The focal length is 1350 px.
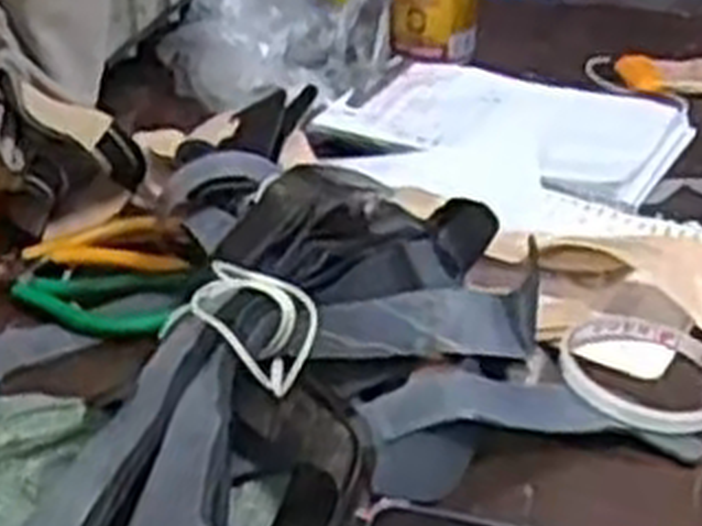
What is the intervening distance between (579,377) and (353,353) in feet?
0.374

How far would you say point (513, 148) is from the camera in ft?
2.708

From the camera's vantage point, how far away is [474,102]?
0.893 metres

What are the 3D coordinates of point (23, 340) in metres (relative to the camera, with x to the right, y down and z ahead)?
(-0.166, 0.039, 0.685)

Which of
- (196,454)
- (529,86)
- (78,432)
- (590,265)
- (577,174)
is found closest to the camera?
(196,454)

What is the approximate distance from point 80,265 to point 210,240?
0.093 metres

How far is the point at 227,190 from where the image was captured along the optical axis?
70.7 cm

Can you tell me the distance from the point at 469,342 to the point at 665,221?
0.209 m

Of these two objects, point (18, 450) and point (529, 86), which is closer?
point (18, 450)

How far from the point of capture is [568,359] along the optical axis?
0.648 metres

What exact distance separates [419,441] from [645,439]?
0.108m

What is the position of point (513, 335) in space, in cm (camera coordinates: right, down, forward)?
(7.6, 3.4, 62.4)

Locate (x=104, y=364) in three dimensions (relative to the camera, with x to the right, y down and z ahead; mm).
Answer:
(-120, 49, 660)

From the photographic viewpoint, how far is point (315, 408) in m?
0.568

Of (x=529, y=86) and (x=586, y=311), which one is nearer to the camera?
(x=586, y=311)

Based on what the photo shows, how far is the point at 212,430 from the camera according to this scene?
0.534 m

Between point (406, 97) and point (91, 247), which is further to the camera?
point (406, 97)

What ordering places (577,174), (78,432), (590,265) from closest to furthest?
1. (78,432)
2. (590,265)
3. (577,174)

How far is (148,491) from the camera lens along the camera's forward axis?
537 millimetres

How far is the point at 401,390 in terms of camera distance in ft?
1.960

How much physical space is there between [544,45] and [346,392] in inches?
20.51

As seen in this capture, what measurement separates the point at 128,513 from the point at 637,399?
0.802 ft

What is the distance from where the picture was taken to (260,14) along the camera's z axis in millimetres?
916
